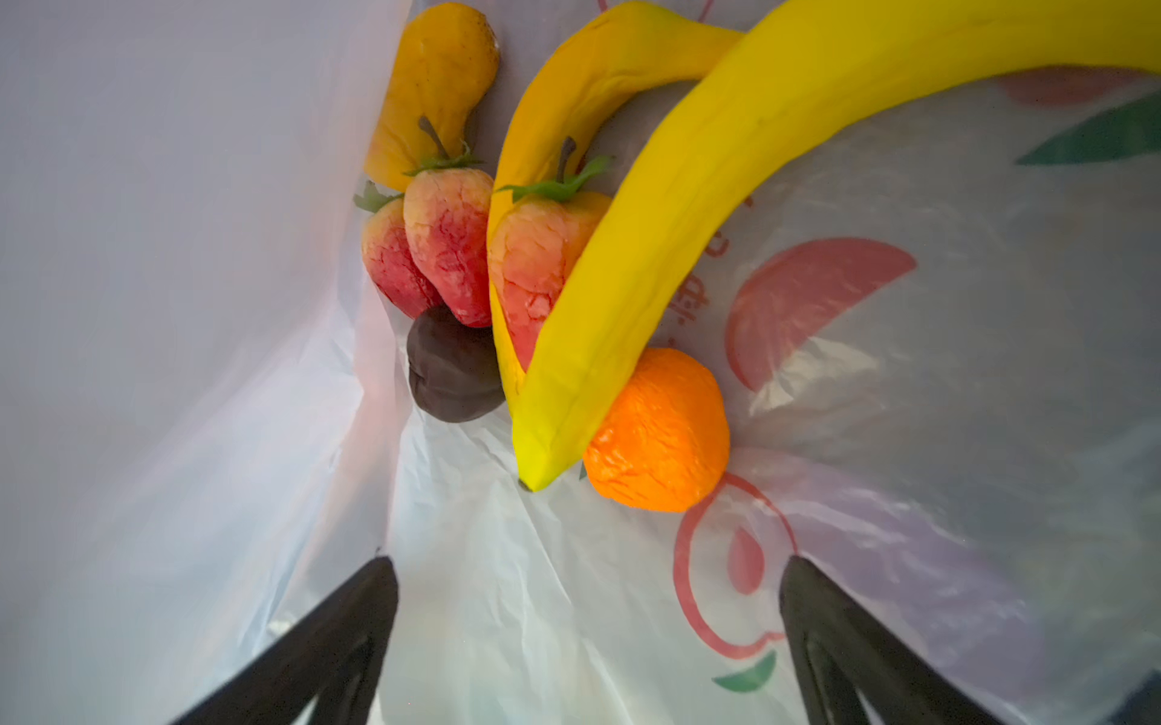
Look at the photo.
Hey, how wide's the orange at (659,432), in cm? 4.4 cm.
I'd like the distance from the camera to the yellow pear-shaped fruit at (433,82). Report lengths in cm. 17.7 cm.
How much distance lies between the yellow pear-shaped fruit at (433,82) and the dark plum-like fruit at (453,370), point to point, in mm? 119 mm.
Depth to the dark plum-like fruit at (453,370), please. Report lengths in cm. 19.5 cm.
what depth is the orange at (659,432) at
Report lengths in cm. 13.4 cm.
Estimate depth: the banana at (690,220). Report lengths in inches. 4.3 in.
